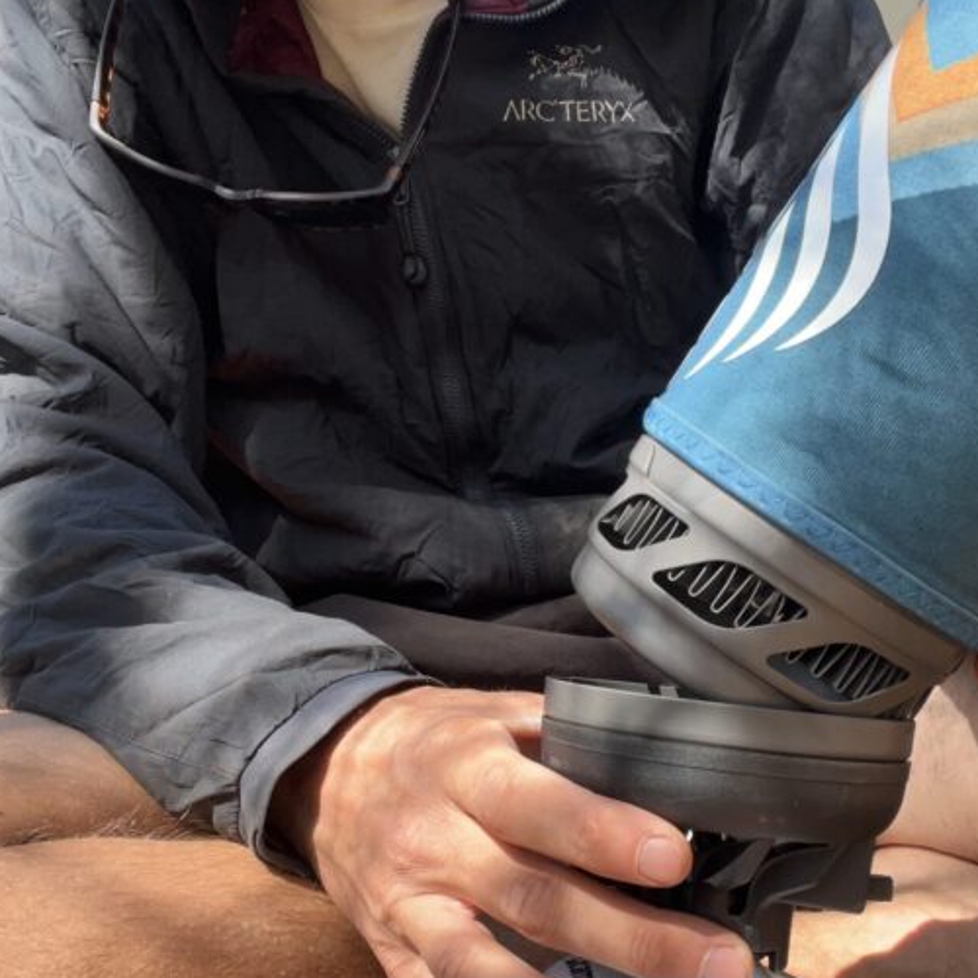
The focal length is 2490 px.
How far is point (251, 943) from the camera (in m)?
0.848
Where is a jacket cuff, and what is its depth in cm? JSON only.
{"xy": [296, 750], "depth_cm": 81.0}
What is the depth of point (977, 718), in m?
0.991
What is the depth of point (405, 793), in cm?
77.1
